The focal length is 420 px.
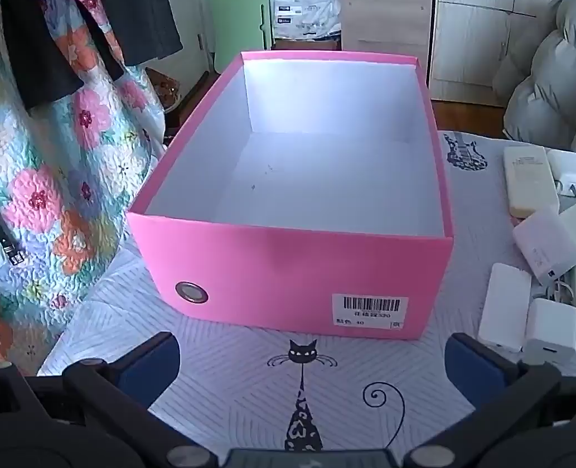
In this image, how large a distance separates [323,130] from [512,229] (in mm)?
246

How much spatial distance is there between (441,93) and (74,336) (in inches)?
83.28

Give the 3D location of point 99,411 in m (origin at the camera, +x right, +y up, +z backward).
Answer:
(-0.038, -0.035, -0.071)

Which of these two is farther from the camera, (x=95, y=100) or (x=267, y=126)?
(x=95, y=100)

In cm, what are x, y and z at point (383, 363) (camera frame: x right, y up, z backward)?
(6.8, -9.2, -28.1)

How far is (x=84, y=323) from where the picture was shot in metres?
0.319

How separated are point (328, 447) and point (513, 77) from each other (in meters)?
1.391

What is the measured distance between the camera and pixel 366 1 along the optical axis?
69.25 inches

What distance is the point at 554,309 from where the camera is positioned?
272mm

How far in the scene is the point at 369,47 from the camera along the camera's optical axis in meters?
1.922

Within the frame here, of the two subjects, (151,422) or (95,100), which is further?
(95,100)

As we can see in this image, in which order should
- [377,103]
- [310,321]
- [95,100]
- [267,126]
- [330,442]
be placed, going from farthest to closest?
1. [95,100]
2. [267,126]
3. [377,103]
4. [310,321]
5. [330,442]

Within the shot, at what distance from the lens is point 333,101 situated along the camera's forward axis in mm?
461

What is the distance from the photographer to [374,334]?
0.289 m

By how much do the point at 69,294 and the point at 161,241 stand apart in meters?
0.851

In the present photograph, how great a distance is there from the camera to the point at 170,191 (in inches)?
12.21

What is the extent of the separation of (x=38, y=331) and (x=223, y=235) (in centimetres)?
89.8

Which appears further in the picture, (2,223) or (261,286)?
(2,223)

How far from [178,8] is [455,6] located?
56.53 inches

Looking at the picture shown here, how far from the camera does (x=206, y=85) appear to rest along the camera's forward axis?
7.773ft

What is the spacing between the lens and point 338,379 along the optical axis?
27.6 cm

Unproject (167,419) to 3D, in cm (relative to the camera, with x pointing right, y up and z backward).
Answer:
(-8.5, -12.7, -25.9)

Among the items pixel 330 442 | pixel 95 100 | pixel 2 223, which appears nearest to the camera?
pixel 330 442
